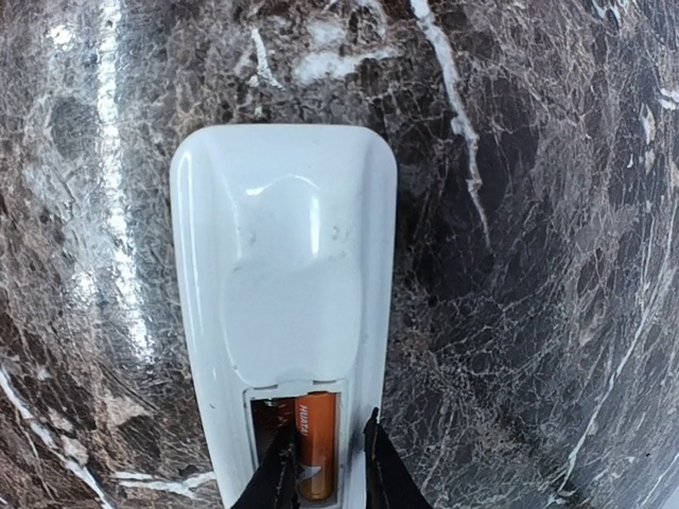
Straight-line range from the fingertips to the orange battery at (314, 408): 0.02 metres.
